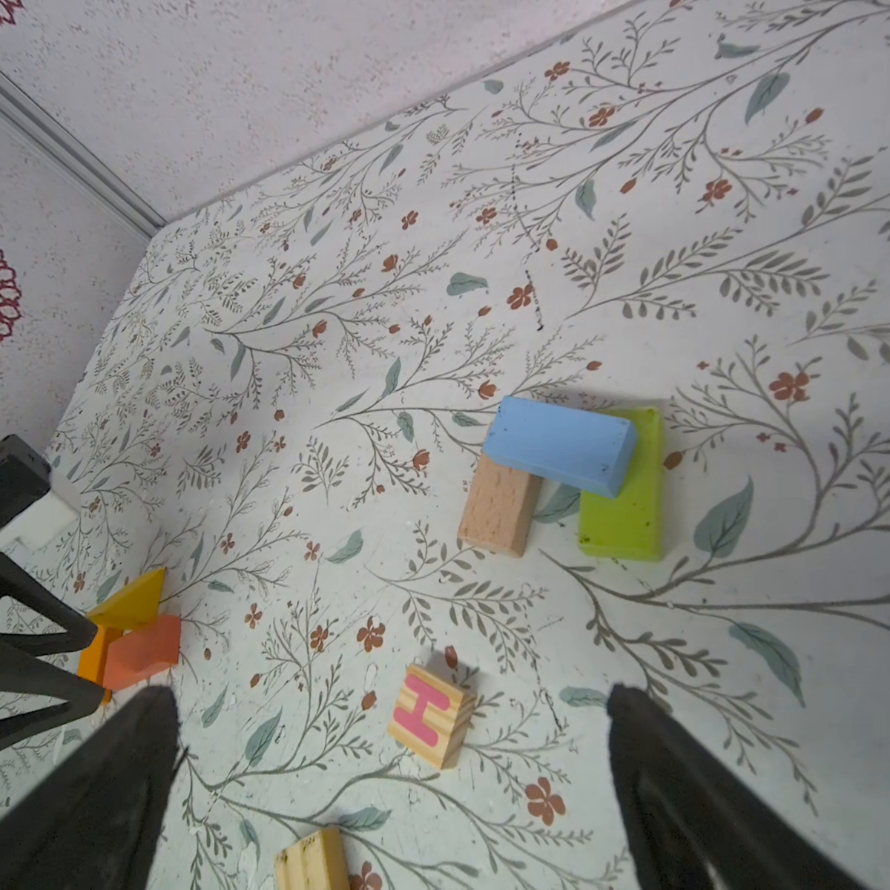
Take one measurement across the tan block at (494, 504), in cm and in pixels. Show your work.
Physical size ≈ 3.1 cm
Endpoints: (468, 497), (532, 515)
Size in the image = √((532 − 468)² + (515 − 497)²) = 66 px
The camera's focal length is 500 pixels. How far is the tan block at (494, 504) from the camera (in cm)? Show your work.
Depth = focal length × physical size / size in the image = 500 × 3.1 / 66 = 23.5 cm
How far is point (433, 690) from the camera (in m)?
0.217
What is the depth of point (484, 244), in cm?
33.9
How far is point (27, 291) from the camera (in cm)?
67.9
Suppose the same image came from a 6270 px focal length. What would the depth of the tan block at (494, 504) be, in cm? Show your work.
Depth = focal length × physical size / size in the image = 6270 × 3.1 / 66 = 294.5 cm
